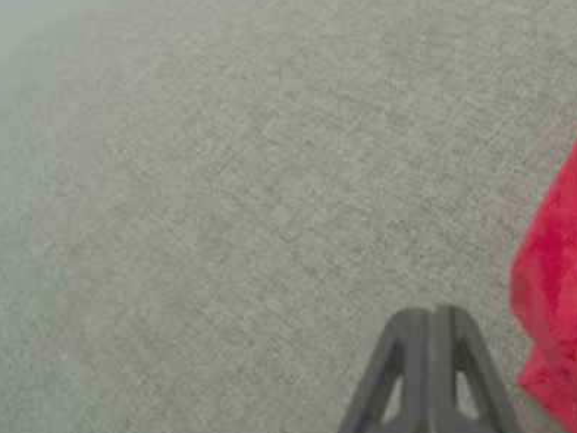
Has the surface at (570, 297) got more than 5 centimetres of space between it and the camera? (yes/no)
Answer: Yes.
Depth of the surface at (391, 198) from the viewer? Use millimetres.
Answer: 172
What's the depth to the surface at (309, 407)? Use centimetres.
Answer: 14.6
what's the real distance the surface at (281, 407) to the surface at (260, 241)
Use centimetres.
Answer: 5.2
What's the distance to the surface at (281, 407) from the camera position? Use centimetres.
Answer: 15.1
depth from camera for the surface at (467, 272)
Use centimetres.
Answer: 14.4
